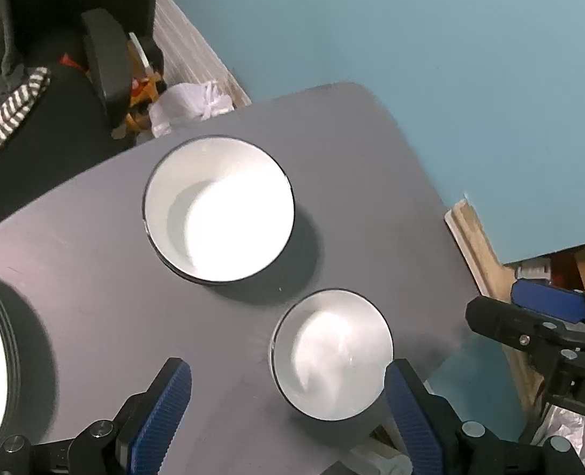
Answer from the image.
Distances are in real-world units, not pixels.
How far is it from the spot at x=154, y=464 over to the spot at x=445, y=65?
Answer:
approx. 427 mm
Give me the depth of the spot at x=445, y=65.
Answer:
approx. 321 mm
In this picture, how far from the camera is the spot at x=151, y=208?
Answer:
approx. 220 mm
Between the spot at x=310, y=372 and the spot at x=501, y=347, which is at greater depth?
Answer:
the spot at x=501, y=347
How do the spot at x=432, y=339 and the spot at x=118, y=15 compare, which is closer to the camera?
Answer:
the spot at x=432, y=339
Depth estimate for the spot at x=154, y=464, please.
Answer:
approx. 69 mm
